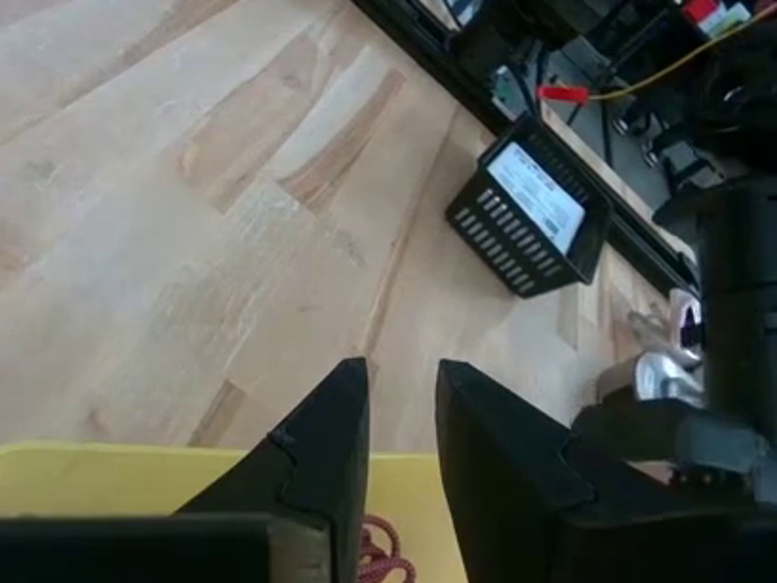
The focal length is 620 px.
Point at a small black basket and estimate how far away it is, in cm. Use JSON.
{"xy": [503, 212], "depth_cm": 42.7}
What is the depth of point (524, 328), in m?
0.443
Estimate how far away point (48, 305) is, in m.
0.234
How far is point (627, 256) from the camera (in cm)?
64.0
